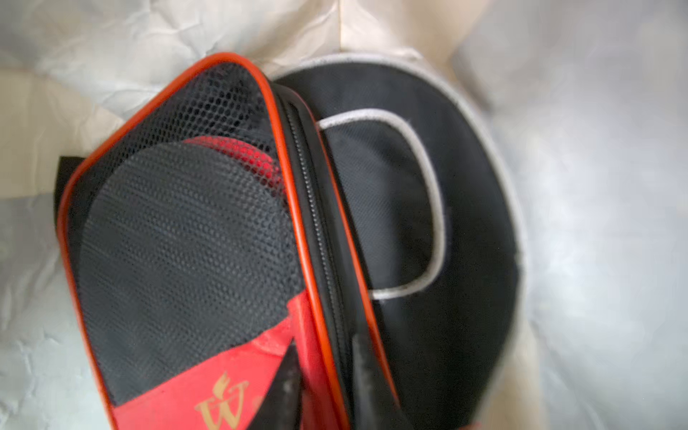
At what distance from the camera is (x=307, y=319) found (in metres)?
0.085

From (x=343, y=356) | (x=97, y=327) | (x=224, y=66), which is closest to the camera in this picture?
(x=343, y=356)

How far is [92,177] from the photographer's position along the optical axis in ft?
0.495

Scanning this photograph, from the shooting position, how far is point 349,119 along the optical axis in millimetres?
118

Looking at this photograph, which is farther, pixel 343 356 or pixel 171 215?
pixel 171 215

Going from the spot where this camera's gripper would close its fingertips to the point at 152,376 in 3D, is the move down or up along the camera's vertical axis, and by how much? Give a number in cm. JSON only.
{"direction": "down", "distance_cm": 2.9}

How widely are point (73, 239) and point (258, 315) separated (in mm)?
144

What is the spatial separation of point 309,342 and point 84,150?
192 millimetres

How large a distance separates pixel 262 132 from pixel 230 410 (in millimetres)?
117

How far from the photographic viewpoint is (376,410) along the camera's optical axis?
0.061 metres

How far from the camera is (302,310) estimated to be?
0.086m

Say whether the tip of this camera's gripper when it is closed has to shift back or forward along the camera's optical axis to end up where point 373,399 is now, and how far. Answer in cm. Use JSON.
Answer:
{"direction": "back", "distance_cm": 3.0}

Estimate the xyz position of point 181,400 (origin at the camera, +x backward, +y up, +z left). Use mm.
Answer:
(-119, -87, 75)

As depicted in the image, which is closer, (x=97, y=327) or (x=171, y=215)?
(x=171, y=215)

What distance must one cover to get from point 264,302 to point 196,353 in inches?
1.80

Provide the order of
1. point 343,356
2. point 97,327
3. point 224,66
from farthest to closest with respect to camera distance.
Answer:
point 97,327
point 224,66
point 343,356

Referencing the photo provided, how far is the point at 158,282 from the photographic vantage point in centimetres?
12.1

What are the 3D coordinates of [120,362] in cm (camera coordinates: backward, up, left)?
(-13.5, -7.9, 11.9)

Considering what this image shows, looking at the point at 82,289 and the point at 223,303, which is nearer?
the point at 223,303

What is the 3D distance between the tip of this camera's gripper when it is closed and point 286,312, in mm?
28

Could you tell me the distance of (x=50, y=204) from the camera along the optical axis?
160 mm

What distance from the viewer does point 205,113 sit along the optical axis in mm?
116

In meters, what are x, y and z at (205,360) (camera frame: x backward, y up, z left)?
(-0.115, -0.066, 0.060)

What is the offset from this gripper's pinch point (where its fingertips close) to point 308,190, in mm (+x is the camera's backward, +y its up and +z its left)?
(-4, 59, 15)

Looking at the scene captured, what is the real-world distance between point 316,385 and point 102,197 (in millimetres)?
157

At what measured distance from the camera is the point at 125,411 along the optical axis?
0.437 feet

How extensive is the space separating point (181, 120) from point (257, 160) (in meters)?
0.052
